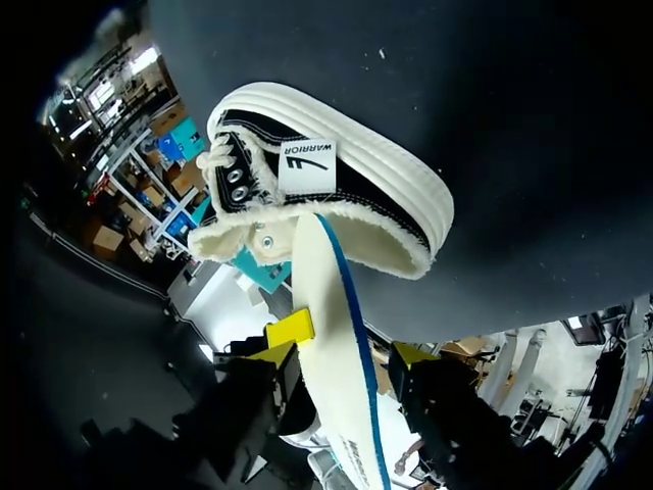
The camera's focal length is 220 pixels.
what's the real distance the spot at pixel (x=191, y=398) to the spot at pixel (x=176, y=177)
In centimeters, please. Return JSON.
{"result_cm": 369.6}
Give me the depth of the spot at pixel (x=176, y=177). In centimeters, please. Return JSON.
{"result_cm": 194.4}
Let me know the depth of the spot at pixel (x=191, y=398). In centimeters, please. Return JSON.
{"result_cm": 260.1}
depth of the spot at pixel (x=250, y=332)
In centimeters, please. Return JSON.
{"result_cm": 335.7}
